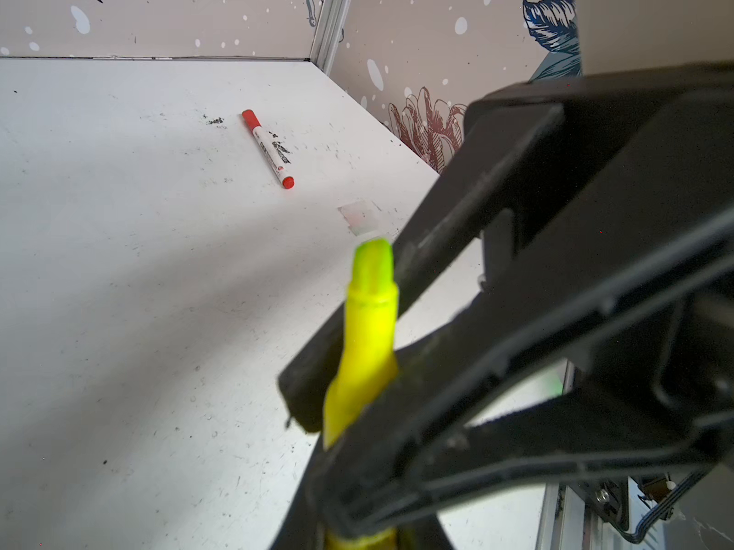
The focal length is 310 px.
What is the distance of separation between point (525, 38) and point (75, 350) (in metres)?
0.68

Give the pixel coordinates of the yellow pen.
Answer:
(369, 333)

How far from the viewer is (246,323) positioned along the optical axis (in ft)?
0.91

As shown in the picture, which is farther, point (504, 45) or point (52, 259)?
point (504, 45)

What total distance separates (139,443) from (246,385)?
7.3 centimetres

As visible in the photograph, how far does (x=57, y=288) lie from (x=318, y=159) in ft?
1.11

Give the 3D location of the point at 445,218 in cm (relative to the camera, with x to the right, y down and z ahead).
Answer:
(1.6, -1.1, 6.5)

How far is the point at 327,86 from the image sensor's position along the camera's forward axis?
0.64 m

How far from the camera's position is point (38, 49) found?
1.219 feet

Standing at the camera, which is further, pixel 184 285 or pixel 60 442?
pixel 184 285

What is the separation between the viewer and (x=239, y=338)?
267 millimetres

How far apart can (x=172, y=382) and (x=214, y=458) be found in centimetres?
6.0

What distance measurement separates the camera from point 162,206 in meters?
0.31

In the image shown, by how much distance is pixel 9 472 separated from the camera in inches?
6.66

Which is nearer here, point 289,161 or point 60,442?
point 60,442

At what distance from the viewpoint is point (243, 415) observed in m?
0.23

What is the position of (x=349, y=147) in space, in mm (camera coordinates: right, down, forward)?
(-31, -206, 530)

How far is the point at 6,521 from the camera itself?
0.525 feet
